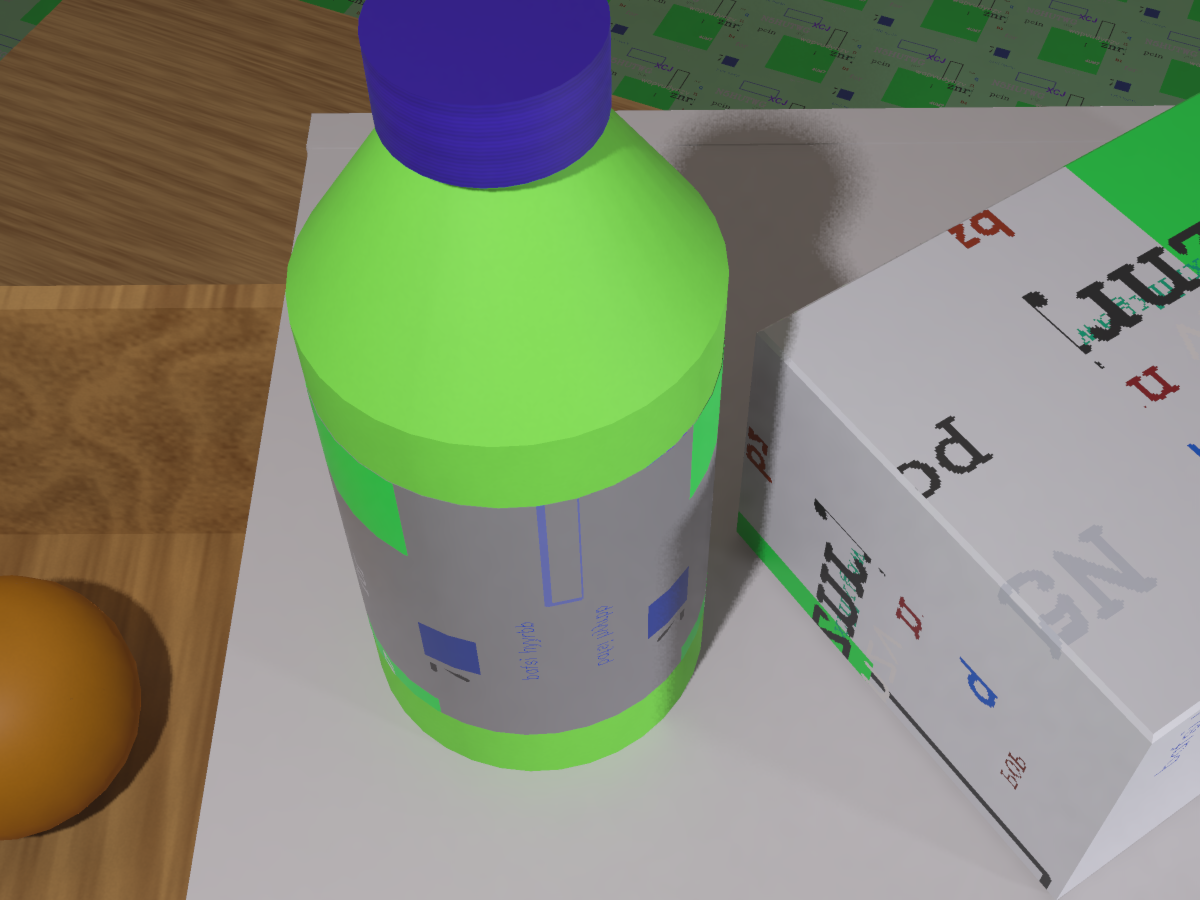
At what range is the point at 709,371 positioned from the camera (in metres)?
0.219

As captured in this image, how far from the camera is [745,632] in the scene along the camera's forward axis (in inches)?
11.77

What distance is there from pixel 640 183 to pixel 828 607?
0.372 feet

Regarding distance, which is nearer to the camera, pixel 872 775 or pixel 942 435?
pixel 942 435

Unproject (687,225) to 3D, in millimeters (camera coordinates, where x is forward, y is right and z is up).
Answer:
(213, 12, 30)

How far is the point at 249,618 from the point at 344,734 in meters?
0.032

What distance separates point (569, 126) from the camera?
18.5cm

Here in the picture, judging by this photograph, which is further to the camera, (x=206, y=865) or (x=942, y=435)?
(x=206, y=865)

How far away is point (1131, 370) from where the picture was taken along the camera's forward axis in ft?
0.838

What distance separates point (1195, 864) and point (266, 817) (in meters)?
0.162

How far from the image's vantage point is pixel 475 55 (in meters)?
0.183

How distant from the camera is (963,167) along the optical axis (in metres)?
0.372

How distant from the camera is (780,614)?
30.1 cm

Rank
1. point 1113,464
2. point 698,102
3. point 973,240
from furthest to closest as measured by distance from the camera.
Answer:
point 698,102
point 973,240
point 1113,464

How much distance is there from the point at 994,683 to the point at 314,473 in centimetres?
14.5

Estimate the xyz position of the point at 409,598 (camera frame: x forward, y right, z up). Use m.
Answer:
(0.244, -0.030, -0.023)

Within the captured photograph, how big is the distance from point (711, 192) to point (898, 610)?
0.137 meters

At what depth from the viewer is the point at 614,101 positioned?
0.842 meters

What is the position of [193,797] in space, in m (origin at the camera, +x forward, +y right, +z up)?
(0.436, -0.113, -0.096)

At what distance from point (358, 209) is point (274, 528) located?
126 mm

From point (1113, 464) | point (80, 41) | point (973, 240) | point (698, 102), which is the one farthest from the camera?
point (698, 102)

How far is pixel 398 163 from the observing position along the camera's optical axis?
195mm

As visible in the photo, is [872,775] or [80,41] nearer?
[872,775]
